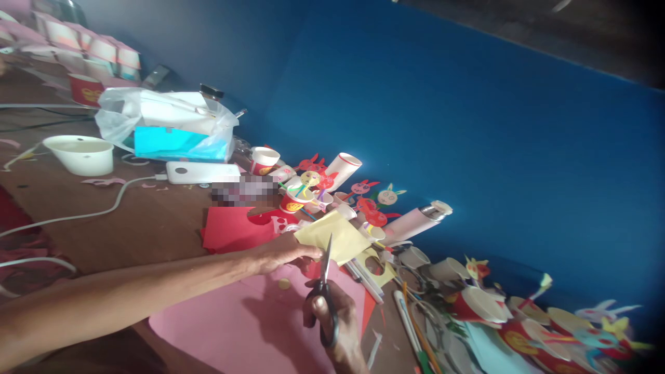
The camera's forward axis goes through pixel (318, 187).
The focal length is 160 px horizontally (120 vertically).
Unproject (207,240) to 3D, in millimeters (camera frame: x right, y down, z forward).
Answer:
(-199, 127, 292)

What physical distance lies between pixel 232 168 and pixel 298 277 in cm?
37.7

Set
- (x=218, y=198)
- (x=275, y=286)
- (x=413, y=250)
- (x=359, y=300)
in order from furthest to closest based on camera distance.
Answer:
(x=413, y=250) → (x=218, y=198) → (x=359, y=300) → (x=275, y=286)

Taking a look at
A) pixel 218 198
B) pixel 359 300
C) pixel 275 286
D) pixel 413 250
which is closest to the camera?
pixel 275 286

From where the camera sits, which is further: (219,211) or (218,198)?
(218,198)

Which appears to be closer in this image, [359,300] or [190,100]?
[359,300]

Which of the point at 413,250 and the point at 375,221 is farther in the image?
the point at 413,250

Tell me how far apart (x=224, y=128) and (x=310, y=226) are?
397mm

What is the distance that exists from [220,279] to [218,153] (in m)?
0.398

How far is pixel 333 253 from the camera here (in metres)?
0.259

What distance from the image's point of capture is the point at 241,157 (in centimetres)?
59.0

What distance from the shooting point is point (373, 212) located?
0.401m

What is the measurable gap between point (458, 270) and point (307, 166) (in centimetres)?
58.9

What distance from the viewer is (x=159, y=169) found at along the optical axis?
384 millimetres

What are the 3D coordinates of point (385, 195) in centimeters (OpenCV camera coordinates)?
(19.6, 3.3, 48.0)

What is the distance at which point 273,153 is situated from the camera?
48.9cm

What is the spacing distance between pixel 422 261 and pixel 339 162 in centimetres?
42.4

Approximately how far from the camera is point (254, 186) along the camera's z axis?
454mm

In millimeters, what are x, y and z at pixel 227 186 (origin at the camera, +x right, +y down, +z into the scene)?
(-227, -2, 405)

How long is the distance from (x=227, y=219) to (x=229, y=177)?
0.482 ft

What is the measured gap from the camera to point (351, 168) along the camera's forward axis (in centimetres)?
45.1

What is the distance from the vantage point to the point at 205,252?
277 millimetres

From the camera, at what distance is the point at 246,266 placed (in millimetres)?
208
